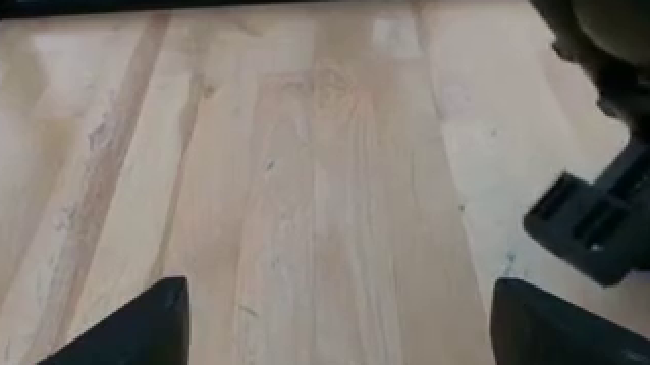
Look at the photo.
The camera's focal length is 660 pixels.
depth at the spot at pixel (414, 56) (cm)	56.2
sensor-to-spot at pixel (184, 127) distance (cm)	50.1
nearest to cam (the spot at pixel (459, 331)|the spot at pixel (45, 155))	spot at pixel (459, 331)
